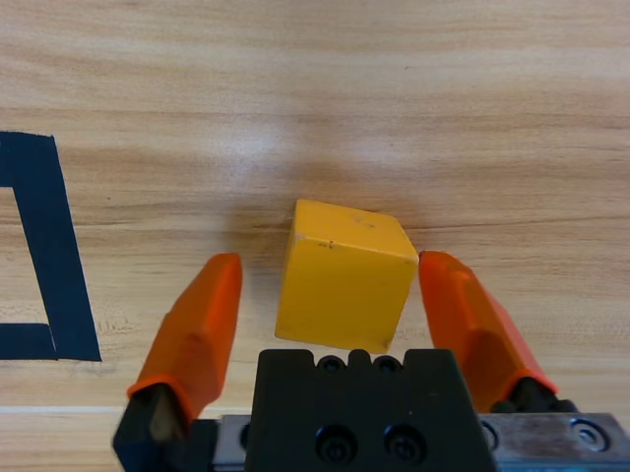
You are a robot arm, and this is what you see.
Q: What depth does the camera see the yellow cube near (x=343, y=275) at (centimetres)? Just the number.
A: 12.1
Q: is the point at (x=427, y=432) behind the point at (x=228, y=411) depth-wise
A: no
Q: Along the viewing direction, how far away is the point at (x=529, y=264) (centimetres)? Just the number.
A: 16.7
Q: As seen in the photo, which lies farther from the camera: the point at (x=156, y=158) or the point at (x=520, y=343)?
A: point at (x=156, y=158)
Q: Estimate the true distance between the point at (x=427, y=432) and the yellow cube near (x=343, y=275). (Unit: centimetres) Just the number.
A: 6.0
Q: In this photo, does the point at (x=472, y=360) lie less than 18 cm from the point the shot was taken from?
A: yes
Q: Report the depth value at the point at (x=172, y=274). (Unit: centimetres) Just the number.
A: 16.3
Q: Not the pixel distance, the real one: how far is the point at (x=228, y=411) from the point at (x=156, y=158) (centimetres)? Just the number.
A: 12.7
